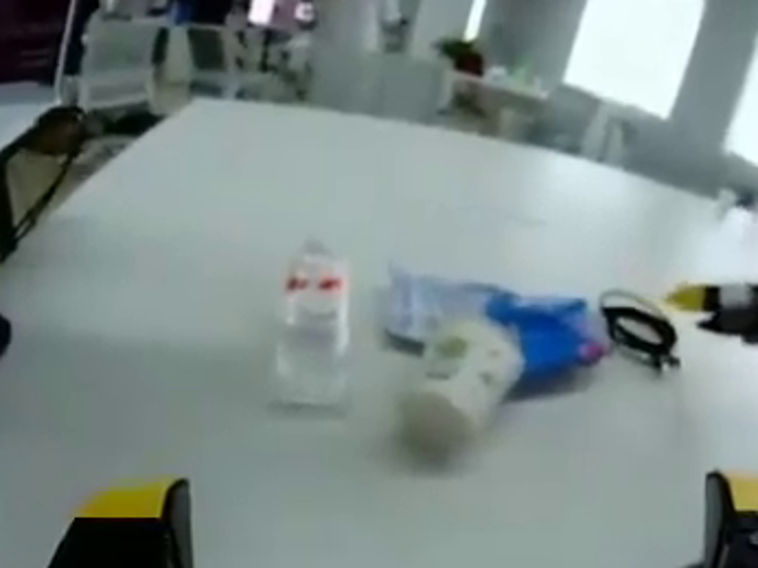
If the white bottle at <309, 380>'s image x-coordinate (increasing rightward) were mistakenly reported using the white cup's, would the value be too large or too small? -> Too large.
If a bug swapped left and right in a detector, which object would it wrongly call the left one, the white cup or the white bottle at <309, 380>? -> The white cup.
